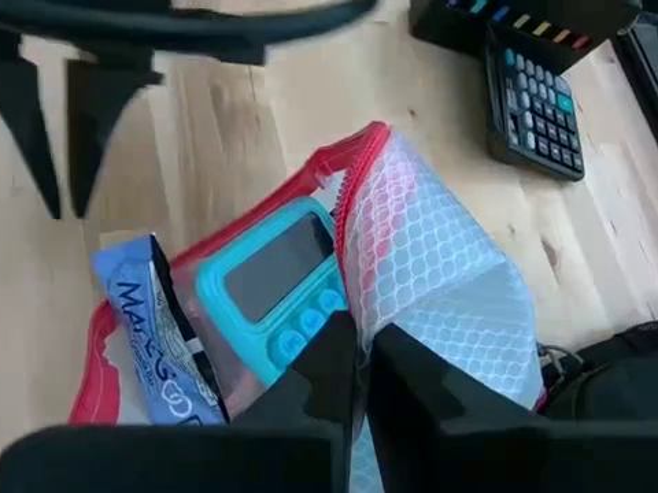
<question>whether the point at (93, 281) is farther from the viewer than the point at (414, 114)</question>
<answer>No</answer>
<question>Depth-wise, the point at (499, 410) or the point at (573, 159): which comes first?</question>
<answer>The point at (499, 410)</answer>
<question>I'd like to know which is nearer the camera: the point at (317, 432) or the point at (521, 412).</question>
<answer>The point at (317, 432)</answer>
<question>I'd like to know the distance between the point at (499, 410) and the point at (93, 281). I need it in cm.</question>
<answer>Approximately 26 cm</answer>
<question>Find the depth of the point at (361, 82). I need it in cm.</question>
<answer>Approximately 38 cm</answer>
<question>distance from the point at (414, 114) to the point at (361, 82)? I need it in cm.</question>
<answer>Approximately 5 cm</answer>
